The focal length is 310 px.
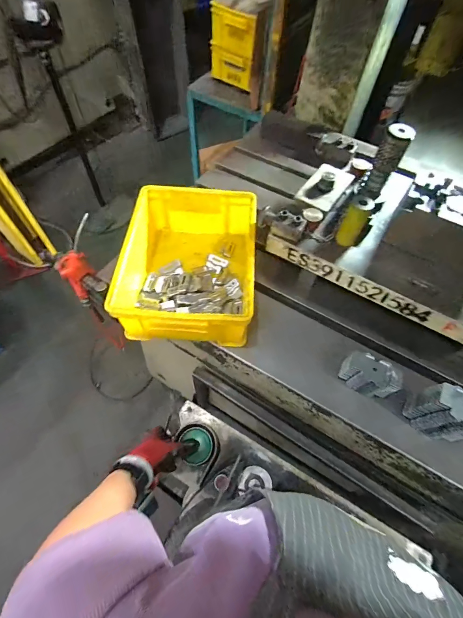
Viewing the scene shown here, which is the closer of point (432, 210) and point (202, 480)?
point (432, 210)

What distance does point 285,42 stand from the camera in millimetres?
1030

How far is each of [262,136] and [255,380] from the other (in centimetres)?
81.9

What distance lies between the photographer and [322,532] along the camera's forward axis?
0.914ft

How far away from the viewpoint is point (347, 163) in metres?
0.757

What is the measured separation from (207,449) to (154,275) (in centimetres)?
40.0

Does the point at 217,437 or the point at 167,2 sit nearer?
the point at 217,437

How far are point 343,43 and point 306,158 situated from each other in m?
0.287

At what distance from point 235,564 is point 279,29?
137.8 centimetres

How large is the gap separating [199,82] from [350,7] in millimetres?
889

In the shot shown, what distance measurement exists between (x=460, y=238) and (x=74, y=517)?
0.728 metres

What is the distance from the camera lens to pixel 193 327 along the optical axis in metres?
0.559

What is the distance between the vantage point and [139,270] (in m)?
0.708

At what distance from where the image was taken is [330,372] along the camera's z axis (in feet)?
2.060

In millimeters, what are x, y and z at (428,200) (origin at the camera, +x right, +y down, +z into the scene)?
(357, -196, 558)

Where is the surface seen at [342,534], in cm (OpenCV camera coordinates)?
(10.3, 20.9, 28.6)

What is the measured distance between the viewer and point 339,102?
0.926 m

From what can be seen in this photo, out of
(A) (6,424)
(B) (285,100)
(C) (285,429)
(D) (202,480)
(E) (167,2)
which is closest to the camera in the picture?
(D) (202,480)

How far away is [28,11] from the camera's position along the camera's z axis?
4.129ft

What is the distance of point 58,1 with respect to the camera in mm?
1930

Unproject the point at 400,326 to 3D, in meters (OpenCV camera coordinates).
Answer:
(0.365, 0.037, 0.666)

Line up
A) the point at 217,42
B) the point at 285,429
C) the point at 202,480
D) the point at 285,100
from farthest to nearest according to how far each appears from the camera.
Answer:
the point at 217,42
the point at 285,100
the point at 285,429
the point at 202,480

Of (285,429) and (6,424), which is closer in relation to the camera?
(285,429)
